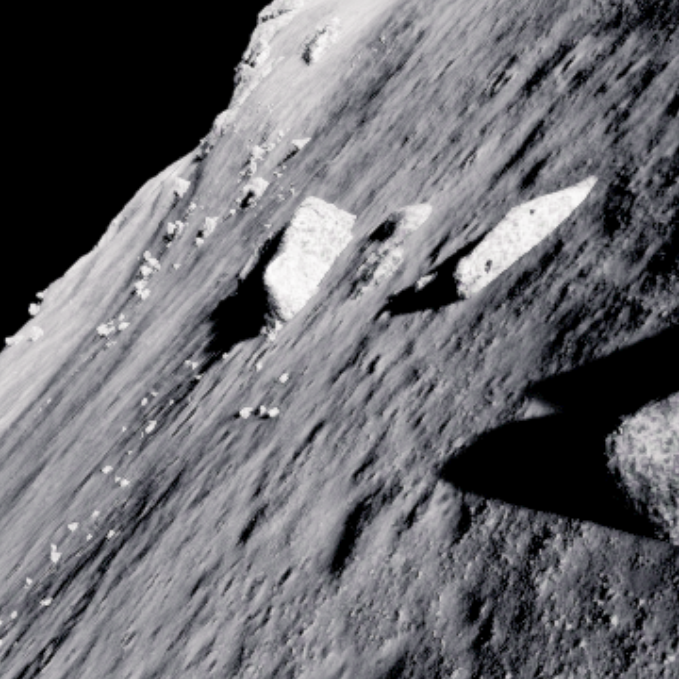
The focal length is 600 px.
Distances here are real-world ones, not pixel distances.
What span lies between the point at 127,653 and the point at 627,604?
377 inches

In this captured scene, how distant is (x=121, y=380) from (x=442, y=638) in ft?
116

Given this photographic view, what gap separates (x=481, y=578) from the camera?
687 centimetres

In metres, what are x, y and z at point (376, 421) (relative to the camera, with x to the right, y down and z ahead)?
(0.64, 1.58, 11.35)

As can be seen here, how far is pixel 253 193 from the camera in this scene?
58.2m

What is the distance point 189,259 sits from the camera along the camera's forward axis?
2483 inches

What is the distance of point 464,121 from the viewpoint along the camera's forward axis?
2410 cm

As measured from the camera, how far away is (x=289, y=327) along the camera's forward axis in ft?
65.1

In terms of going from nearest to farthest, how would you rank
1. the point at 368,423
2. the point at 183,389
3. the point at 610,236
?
the point at 610,236
the point at 368,423
the point at 183,389

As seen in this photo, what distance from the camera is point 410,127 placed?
101 feet

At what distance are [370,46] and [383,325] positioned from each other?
67.8 meters

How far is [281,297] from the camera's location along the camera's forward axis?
791 inches

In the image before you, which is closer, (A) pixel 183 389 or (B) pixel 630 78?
(B) pixel 630 78

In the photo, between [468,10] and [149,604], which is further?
[468,10]

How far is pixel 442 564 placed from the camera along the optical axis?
745 centimetres

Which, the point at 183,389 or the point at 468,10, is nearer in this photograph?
the point at 183,389

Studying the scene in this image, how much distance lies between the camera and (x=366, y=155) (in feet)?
111

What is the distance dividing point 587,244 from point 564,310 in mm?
1655

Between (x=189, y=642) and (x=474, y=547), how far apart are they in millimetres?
5693

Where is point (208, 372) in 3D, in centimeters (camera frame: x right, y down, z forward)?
(-525, 137, 2340)

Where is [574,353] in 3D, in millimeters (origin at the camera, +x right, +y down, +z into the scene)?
(3224, 243, 8813)

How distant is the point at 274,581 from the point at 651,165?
958 centimetres

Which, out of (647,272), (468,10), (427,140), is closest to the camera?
(647,272)
